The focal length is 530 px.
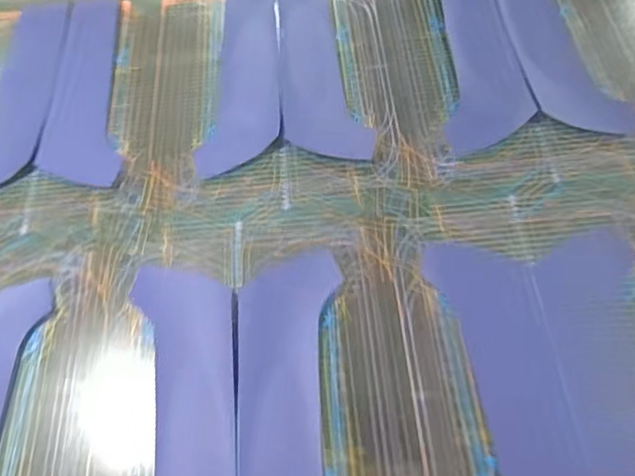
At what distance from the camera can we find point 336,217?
2.557 ft

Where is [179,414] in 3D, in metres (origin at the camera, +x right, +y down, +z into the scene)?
(-0.169, 0.217, 0.633)

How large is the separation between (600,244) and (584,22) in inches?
18.59

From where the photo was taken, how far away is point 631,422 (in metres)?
0.61

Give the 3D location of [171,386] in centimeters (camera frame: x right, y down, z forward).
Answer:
(-18.5, 18.7, 65.3)

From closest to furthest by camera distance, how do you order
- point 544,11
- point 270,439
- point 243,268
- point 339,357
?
1. point 270,439
2. point 339,357
3. point 243,268
4. point 544,11

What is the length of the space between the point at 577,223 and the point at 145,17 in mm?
850

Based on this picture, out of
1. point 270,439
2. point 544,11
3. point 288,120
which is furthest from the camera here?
point 544,11

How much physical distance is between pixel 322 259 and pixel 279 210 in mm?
131

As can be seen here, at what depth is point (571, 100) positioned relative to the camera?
0.88 meters

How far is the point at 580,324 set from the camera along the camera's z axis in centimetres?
67.2

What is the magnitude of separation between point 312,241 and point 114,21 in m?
0.63

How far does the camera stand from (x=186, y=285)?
729 mm

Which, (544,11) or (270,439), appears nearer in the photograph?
(270,439)

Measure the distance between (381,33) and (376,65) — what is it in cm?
8.8

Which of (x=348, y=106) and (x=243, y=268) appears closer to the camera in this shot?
(x=243, y=268)

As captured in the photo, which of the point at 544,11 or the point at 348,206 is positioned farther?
the point at 544,11

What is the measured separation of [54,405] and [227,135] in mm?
477

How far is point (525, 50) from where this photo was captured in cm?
94.4

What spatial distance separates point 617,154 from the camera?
32.06 inches

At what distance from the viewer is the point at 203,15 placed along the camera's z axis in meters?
1.03

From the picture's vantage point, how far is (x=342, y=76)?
36.69 inches

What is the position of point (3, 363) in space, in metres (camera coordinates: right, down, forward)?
(-0.411, 0.164, 0.674)
